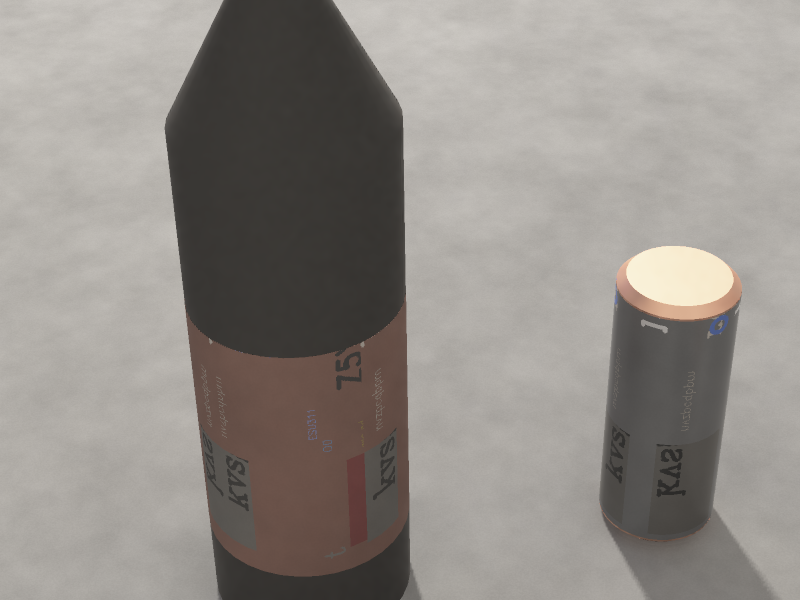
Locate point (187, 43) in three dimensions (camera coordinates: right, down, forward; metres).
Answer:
(-0.156, -0.188, 1.157)

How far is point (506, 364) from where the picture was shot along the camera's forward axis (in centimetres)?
83.9

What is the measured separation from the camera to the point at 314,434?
615 millimetres

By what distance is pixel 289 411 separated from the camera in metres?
0.607

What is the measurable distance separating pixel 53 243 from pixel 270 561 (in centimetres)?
35.3

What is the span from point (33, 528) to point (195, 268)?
217mm

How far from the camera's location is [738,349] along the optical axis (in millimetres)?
847

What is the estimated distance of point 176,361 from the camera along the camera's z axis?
0.846 metres

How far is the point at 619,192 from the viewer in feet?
3.212

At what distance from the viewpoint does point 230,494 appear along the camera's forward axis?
2.121 feet

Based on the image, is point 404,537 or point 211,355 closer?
point 211,355

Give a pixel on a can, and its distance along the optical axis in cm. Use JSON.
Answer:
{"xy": [667, 391], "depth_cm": 67.3}

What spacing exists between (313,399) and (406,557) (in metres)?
0.125

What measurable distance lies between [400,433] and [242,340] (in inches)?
3.62

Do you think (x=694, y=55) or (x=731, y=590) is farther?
(x=694, y=55)

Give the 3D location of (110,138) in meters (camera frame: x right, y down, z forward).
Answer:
(-0.192, -0.107, 1.044)

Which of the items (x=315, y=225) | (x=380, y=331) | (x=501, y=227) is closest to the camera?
(x=315, y=225)

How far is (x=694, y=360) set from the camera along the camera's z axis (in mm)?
663
